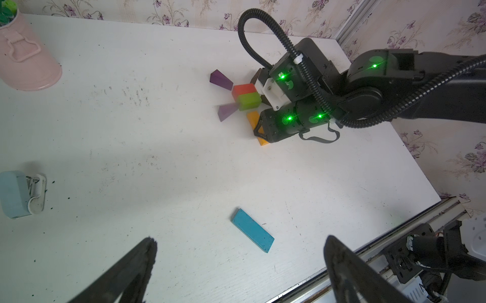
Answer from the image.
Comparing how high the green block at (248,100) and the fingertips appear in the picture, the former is higher.
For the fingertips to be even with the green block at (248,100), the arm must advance 39 centimetres.
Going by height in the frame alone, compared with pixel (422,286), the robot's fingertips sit higher.
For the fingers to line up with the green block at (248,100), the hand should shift 2 centimetres right.
